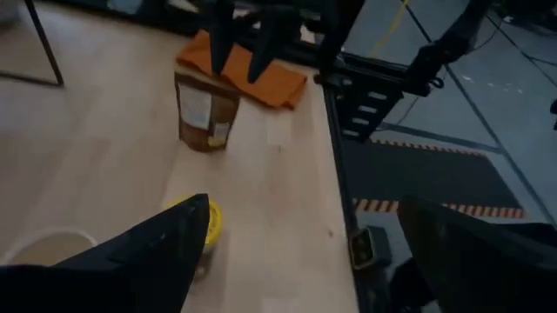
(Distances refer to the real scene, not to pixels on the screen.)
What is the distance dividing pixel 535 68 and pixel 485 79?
125.8 cm

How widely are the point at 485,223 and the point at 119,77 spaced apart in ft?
1.691

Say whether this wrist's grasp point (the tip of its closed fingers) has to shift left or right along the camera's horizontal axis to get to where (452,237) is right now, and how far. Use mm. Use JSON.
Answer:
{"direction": "right", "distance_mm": 39}

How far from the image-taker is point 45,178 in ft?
1.074

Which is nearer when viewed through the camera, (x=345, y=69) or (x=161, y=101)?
(x=161, y=101)

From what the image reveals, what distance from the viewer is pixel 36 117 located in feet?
1.218

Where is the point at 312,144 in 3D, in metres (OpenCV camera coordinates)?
(0.054, -0.025, 0.485)

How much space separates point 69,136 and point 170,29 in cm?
30.6

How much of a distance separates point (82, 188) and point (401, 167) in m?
1.635

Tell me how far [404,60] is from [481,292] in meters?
2.823

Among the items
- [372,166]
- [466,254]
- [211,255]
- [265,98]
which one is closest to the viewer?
[466,254]

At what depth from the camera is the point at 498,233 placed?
0.239 feet

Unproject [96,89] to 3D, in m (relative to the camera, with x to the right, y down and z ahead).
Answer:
(-0.281, -0.105, 0.426)

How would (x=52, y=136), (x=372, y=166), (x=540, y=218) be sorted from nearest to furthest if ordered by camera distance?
(x=52, y=136) → (x=372, y=166) → (x=540, y=218)

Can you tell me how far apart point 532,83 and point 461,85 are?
1.252 m

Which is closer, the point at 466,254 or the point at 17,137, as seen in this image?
the point at 466,254

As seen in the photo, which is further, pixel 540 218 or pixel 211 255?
pixel 540 218

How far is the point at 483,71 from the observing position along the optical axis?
114.41 inches

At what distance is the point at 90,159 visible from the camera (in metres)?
0.357

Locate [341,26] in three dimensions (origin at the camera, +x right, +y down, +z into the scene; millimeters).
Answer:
(123, -266, 563)

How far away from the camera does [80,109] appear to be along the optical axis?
398mm

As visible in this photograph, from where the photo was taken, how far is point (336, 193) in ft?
1.426

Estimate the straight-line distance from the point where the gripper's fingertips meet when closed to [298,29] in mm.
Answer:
252

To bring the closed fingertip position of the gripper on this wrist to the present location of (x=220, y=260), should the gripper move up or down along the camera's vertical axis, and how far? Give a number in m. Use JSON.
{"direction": "down", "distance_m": 0.099}

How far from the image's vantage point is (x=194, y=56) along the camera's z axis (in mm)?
521

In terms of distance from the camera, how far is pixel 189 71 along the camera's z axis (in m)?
0.509

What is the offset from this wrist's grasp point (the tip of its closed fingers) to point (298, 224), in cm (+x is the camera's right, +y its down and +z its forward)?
(1.4, 7.1, 27.5)
